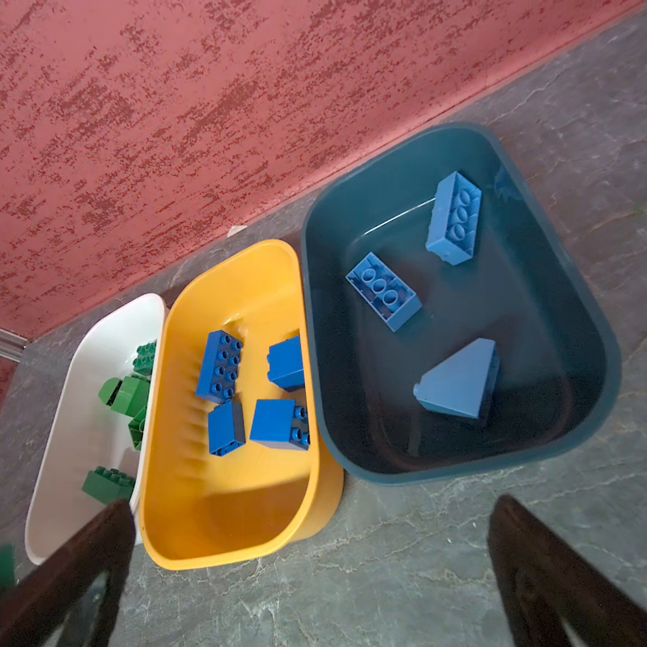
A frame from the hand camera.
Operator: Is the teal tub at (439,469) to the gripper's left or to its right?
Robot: right
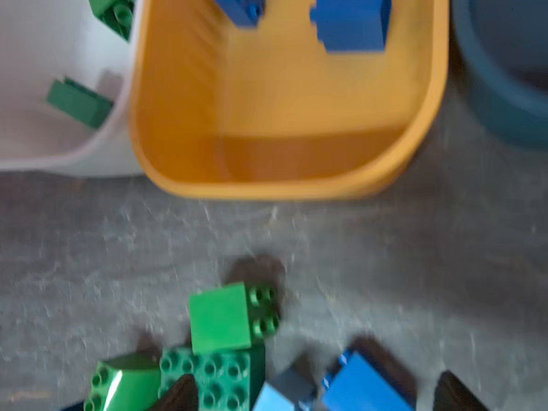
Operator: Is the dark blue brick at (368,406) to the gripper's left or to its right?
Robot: right
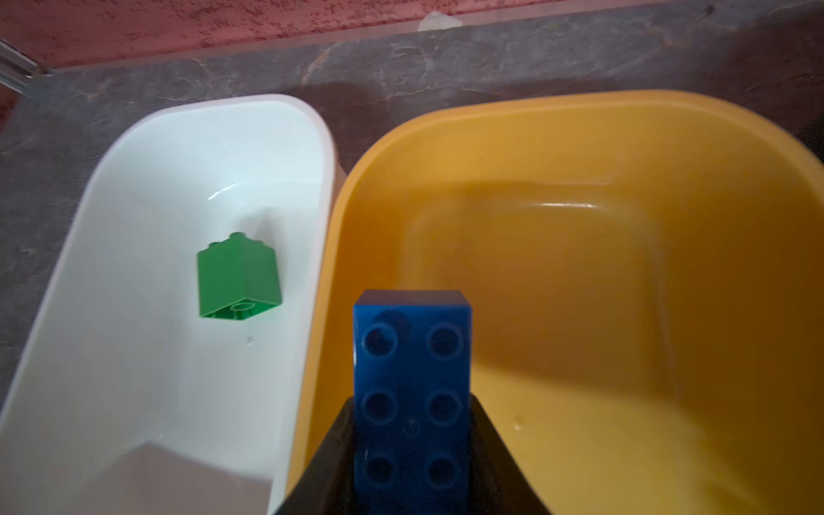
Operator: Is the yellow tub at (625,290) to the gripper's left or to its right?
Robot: right
